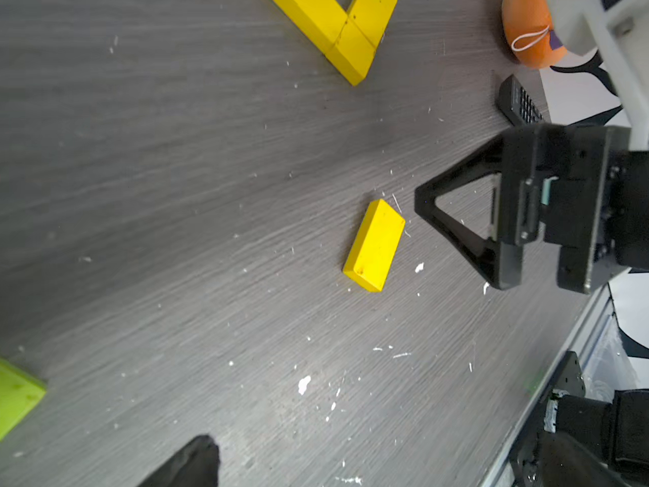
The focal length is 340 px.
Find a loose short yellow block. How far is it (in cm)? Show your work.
Position in the image: (374, 246)
Edges: (360, 285), (390, 205)
Span in the image = √((390 − 360)² + (285 − 205)²) = 85 px
True span ≈ 6.4 cm
Distance from the camera = focal length × true span ÷ span in the image = 340 × 6.4 ÷ 85 = 25.6 cm
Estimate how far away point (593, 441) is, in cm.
36.9
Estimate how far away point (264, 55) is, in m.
0.22
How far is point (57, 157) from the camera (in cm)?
15.2
